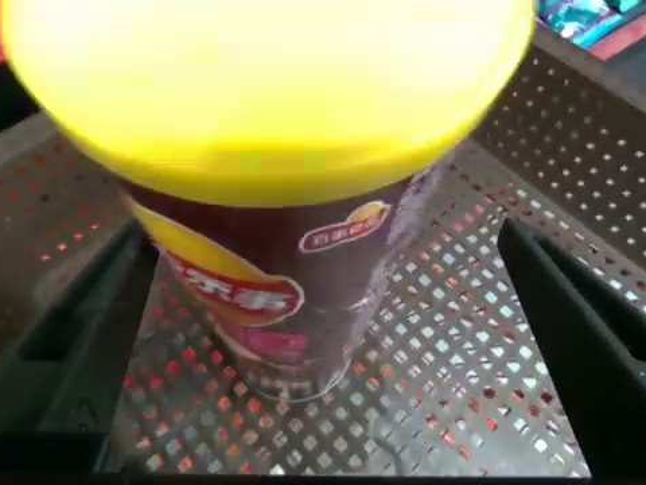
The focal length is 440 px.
The spot at pixel (183, 329) is how far from the camera (m)?
0.254m
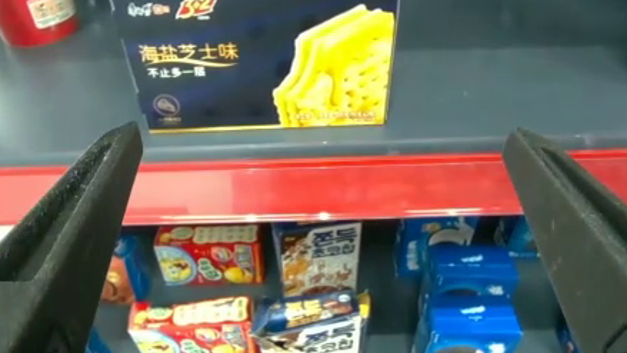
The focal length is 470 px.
The dark blue box located at (256, 40) is how far from the camera (m)?
0.268m
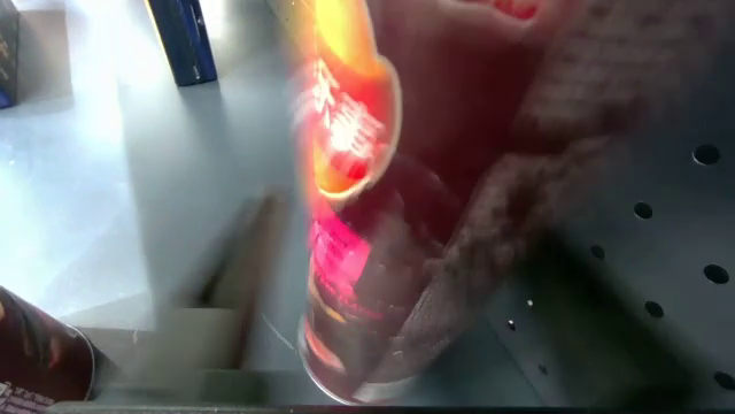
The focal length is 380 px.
The spot at pixel (283, 326) is how far from the camera (m)?
0.211m
